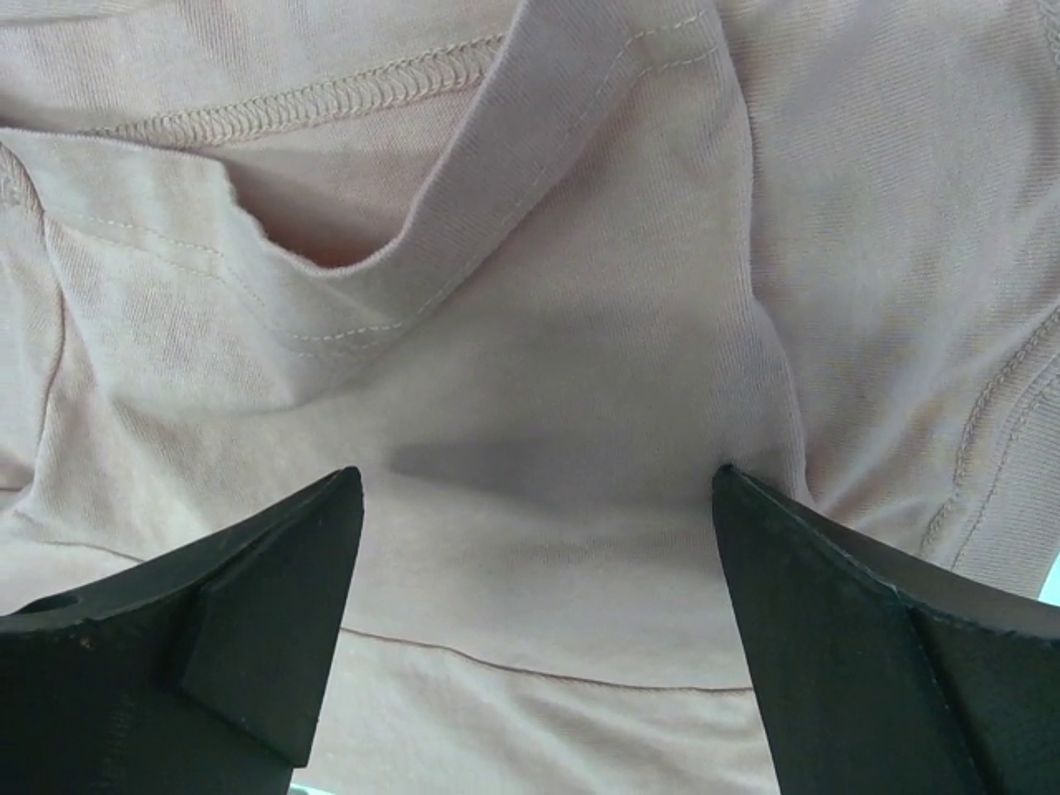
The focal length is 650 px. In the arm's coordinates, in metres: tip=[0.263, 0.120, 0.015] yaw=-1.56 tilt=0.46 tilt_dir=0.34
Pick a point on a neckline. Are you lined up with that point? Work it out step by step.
Neckline: pixel (330, 101)
Going straight down, the gripper lands at: (540, 477)
Offset right in the image ≈ -0.040 m
Offset up in the image ≈ 0.080 m
Image right, in the arm's axes = (cos(yaw), sin(yaw)) = (cos(-1.56), sin(-1.56)) = (0.011, -1.000)
Image up, in the arm's axes = (-sin(yaw), cos(yaw)) = (1.000, 0.011)
Move = offset right × image right + offset up × image up = -0.040 × (0.011, -1.000) + 0.080 × (1.000, 0.011) = (0.080, 0.041) m
New position = tip + move = (0.263, 0.120) + (0.080, 0.041) = (0.343, 0.161) m
Distance to move = √(0.080² + 0.041²) = 0.090 m
Lined up (within 0.02 m)? 0.090 ≥ 0.02, so no
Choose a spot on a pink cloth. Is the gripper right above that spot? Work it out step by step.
Pink cloth: pixel (549, 646)
Going straight down, the gripper lands at: (540, 477)
Offset right in the image ≈ 0.001 m
Offset up in the image ≈ -0.055 m
Image right, in the arm's axes = (cos(yaw), sin(yaw)) = (cos(-1.56), sin(-1.56)) = (0.011, -1.000)
Image up, in the arm's axes = (-sin(yaw), cos(yaw)) = (1.000, 0.011)
Move = offset right × image right + offset up × image up = 0.001 × (0.011, -1.000) + (-0.055) × (1.000, 0.011) = (-0.055, -0.002) m
New position = tip + move = (0.263, 0.120) + (-0.055, -0.002) = (0.208, 0.118) m
Distance to move = √((-0.055)² + (-0.002)²) = 0.055 m
Lined up (within 0.02 m)? 0.055 ≥ 0.02, so no
